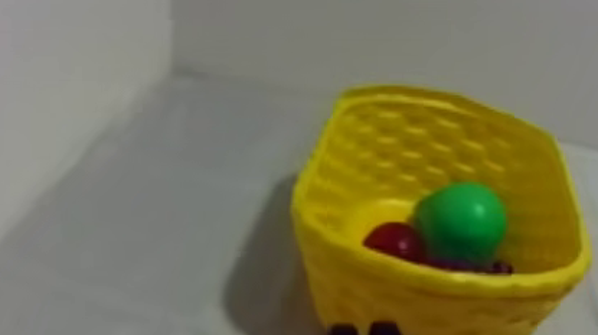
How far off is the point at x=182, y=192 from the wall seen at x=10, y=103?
7.2 inches
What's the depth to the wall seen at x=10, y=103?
17.6 inches
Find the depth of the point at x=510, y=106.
24.8 inches
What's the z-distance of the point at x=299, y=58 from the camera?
26.8 inches
